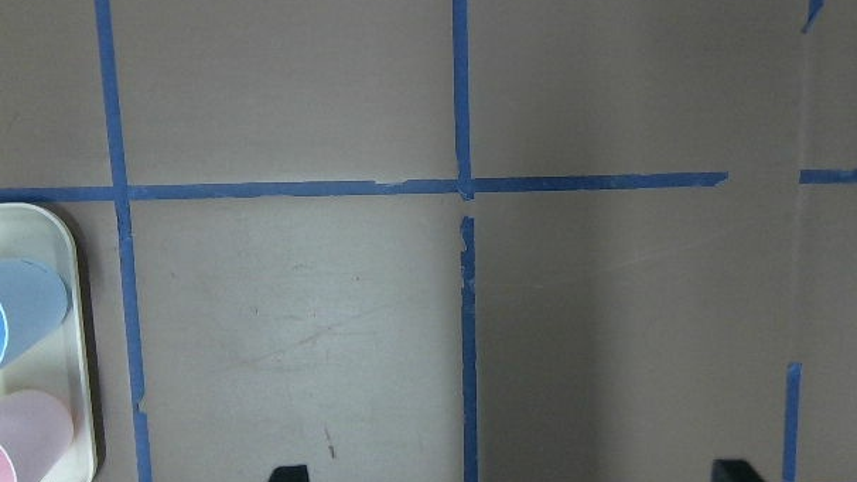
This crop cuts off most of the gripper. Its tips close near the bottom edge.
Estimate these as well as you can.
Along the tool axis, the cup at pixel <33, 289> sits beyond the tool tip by 271 mm.
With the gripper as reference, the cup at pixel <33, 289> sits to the left.
